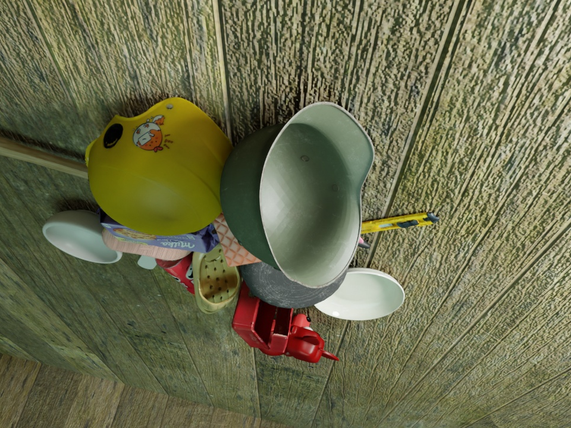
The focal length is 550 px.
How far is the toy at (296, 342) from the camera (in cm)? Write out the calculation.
Edges: (259, 348), (338, 360)
Physical size ≈ 19.9 cm
Size in pixels = sqrt((338 - 259)^2 + (360 - 348)^2) = 80 px
Distance = focal length * physical size / size in pixels = 550 * 19.9 / 80 = 136.8 cm
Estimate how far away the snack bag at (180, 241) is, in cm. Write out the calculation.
Edges: (100, 224), (219, 240)
Physical size ≈ 20.8 cm
Size in pixels = sqrt((219 - 100)^2 + (240 - 224)^2) = 120 px
Distance = focal length * physical size / size in pixels = 550 * 20.8 / 120 = 95.3 cm
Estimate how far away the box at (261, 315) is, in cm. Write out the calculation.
Edges: (243, 282), (284, 353)
Physical size ≈ 17.9 cm
Size in pixels = sqrt((284 - 243)^2 + (353 - 282)^2) = 82 px
Distance = focal length * physical size / size in pixels = 550 * 17.9 / 82 = 120.1 cm
